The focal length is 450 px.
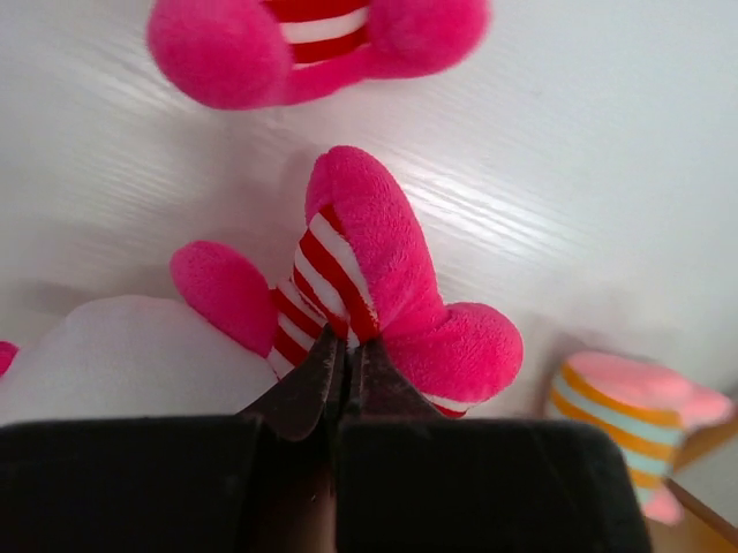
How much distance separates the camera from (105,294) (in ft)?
0.640

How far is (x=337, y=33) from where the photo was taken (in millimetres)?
146

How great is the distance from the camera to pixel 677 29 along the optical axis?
234mm

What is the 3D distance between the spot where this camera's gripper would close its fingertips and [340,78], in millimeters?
91

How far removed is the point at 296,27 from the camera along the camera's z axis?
0.140 meters

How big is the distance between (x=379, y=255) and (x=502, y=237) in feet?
0.432

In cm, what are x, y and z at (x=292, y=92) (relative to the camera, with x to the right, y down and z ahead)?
(-2.8, -6.7, 15.8)

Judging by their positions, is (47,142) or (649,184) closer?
(47,142)

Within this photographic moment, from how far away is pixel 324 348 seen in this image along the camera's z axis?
11.7 centimetres

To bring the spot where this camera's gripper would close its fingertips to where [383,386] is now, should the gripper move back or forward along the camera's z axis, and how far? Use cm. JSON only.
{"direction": "back", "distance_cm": 5.9}

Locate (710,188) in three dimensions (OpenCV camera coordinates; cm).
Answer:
(20.9, -5.9, 27.6)

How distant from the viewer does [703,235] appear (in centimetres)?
28.7

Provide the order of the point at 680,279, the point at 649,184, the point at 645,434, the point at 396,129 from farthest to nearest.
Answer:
the point at 680,279 → the point at 649,184 → the point at 645,434 → the point at 396,129

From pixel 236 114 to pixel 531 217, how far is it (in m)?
0.158

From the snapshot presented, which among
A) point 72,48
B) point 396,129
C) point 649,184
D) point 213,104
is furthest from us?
point 649,184

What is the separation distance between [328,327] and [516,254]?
15.0 centimetres

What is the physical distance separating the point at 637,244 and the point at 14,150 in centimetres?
31.6

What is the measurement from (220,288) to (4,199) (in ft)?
0.304

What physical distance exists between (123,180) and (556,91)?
207 mm

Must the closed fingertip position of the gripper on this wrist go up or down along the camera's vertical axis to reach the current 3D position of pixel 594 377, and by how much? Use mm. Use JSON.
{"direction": "down", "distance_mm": 35}

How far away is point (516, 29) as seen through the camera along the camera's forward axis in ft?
0.689

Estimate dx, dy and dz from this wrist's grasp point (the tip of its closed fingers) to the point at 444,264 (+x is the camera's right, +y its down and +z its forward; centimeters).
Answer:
(4.4, -2.6, 9.0)

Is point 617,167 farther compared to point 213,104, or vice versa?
point 617,167

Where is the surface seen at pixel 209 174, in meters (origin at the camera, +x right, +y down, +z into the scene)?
(-0.070, -0.046, 0.192)

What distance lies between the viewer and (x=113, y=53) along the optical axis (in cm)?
16.9

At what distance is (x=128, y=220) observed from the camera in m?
0.189

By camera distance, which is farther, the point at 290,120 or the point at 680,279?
the point at 680,279
